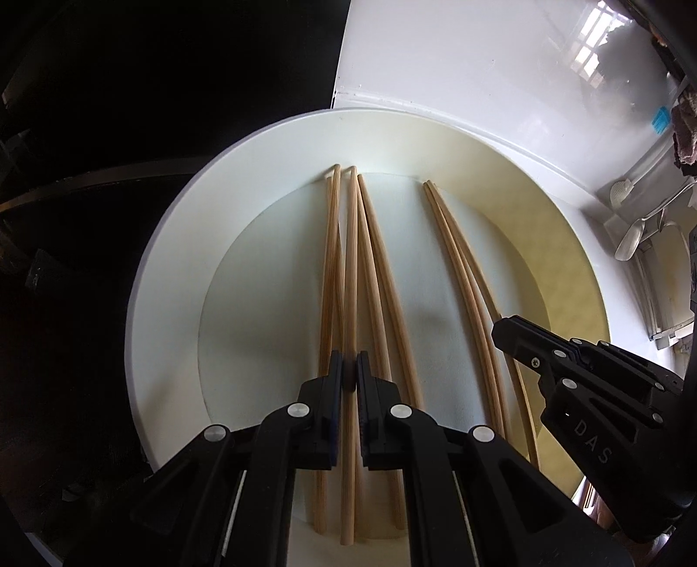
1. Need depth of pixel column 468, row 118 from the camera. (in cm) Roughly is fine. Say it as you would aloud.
Twenty-four centimetres.
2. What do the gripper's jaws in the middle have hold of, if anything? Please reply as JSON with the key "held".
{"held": "a wooden chopstick"}
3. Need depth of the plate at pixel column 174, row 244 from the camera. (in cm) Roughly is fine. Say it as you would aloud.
Eleven centimetres.
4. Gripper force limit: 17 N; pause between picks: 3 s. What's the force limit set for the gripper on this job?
17 N
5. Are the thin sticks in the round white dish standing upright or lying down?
Lying down
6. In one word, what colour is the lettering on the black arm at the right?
White
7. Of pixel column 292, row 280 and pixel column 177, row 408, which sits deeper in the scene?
Pixel column 292, row 280.
